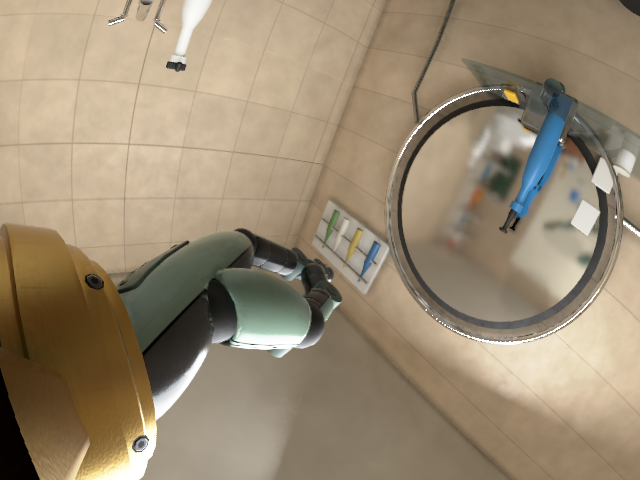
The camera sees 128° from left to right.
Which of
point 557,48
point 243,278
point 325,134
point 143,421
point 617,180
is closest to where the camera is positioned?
point 143,421

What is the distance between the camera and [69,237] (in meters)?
1.132

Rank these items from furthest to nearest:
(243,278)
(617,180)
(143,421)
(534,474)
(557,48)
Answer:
(534,474) → (557,48) → (617,180) → (243,278) → (143,421)

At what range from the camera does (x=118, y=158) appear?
113.1 cm

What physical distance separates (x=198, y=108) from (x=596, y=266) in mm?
1974

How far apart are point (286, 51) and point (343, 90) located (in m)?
0.513

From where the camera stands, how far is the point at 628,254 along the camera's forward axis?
2.212ft

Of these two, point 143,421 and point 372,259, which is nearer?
point 143,421

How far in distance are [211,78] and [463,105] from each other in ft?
4.191

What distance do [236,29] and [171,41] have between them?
33.2 centimetres

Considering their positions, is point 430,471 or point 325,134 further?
point 325,134

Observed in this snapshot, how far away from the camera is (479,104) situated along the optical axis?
3.660ft

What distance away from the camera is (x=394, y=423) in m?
1.236

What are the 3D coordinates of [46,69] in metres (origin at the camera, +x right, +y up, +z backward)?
(-1.178, 0.735, -0.658)

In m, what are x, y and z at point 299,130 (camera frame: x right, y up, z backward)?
(-0.130, 0.692, -1.713)

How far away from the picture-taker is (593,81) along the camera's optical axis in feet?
2.266

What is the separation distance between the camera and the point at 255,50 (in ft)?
4.073

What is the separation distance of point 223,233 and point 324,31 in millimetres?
1771

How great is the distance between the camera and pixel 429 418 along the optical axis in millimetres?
1309

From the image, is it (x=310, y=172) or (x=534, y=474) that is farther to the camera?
(x=310, y=172)

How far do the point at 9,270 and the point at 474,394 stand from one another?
66.74 inches

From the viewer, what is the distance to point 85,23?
2.173 feet

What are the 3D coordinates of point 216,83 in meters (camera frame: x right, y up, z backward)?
(-0.526, 0.795, -1.236)
